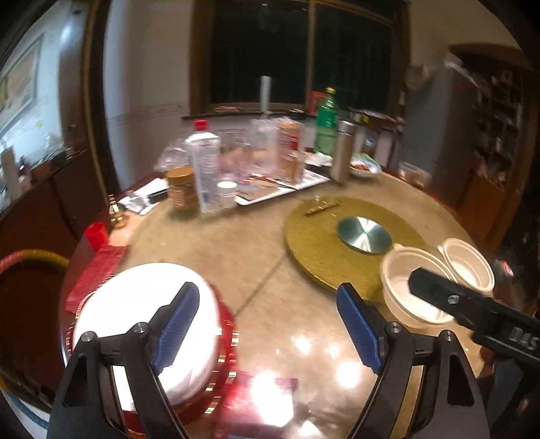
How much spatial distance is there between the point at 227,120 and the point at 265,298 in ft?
4.887

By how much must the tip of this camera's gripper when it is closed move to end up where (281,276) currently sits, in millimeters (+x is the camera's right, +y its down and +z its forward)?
(23, 43, 204)

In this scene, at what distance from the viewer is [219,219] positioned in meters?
0.456

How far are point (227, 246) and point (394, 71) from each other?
2.133 m

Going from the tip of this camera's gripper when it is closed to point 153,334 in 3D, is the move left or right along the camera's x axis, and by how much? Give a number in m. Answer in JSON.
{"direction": "left", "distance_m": 0.046}

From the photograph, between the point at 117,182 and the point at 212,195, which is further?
the point at 117,182

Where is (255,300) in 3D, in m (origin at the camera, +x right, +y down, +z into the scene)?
(-0.019, 0.105, 0.294)

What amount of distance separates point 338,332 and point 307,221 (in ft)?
0.781

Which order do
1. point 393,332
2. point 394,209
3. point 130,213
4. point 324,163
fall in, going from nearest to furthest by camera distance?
point 393,332, point 130,213, point 394,209, point 324,163

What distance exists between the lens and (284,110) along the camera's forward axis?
1.471 metres

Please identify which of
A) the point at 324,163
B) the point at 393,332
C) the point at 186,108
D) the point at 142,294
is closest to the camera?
the point at 393,332

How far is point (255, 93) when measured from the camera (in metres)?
1.406

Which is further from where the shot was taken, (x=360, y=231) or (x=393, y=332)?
(x=360, y=231)

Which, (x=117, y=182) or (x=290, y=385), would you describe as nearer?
(x=290, y=385)

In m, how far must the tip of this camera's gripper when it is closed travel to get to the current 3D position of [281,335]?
0.161

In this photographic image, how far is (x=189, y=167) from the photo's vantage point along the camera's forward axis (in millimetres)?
423

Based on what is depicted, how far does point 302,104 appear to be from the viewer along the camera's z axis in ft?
4.853

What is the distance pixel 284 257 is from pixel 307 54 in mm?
1697

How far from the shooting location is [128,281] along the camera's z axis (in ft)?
0.572

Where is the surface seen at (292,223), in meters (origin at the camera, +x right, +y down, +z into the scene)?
(0.050, -0.010, 0.420)

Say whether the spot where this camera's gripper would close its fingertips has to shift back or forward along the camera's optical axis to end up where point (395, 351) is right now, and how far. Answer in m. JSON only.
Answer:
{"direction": "back", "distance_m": 0.076}

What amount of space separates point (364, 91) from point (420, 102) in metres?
0.546

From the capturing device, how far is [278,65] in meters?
1.275

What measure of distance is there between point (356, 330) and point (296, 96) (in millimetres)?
1765

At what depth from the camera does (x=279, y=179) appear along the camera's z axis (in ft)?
1.900

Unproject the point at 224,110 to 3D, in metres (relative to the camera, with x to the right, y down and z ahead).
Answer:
(-0.329, -0.887, 1.369)

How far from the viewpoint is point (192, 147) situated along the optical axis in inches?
13.72
